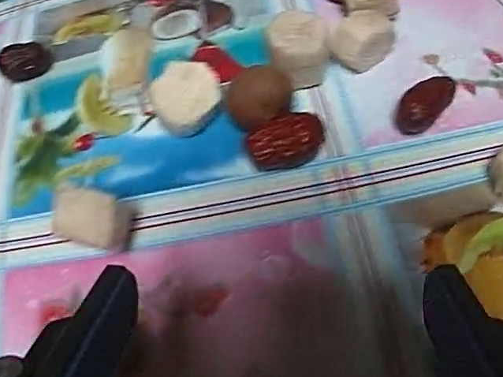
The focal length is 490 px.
### the brown round fruit at (258, 95), width
I need it in centimeters.
Best guess: 2.5 cm.

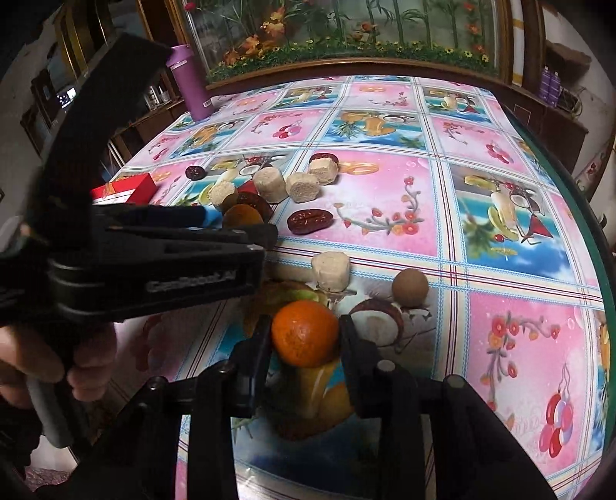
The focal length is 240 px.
### the orange at (304, 329), width
I need it in centimeters.
Best guess: 3.2 cm.

